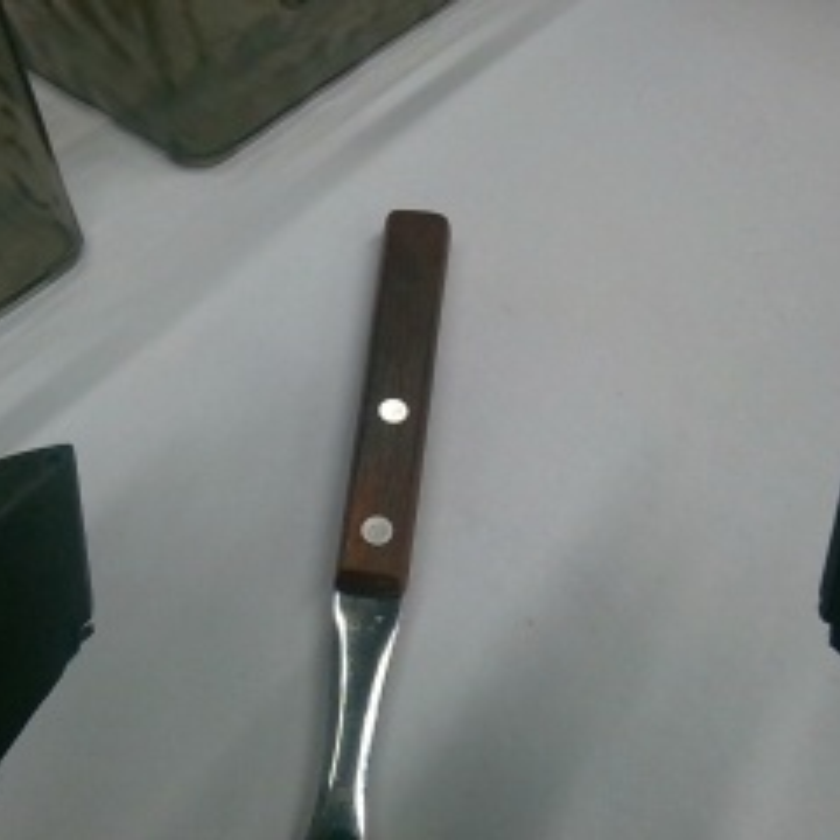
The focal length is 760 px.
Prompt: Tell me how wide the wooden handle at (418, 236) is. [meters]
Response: 0.014 m

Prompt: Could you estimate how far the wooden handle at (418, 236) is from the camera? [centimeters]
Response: 18.3 cm

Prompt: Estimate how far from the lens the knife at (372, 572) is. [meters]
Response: 0.138 m

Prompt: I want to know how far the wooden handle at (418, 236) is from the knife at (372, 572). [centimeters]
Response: 8.6 cm

